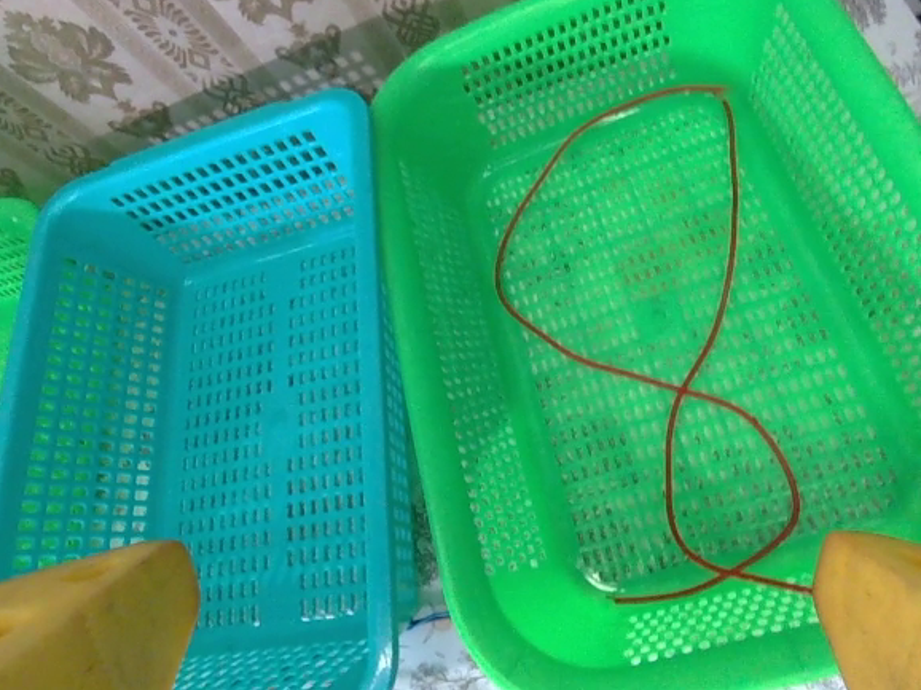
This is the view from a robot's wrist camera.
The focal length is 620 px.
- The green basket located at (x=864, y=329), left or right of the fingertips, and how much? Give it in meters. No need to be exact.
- 0.20 meters to the right
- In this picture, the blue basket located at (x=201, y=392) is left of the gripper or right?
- Left
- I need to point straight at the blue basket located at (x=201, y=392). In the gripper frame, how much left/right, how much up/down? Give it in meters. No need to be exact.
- 0.22 meters to the left, 0.17 meters down
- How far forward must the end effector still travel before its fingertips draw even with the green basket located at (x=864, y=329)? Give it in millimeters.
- ~234 millimeters
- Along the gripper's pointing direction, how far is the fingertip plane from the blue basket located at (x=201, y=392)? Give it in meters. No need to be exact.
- ~0.33 meters
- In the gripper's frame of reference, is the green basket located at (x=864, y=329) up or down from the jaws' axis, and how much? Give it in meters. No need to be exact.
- 0.07 meters down
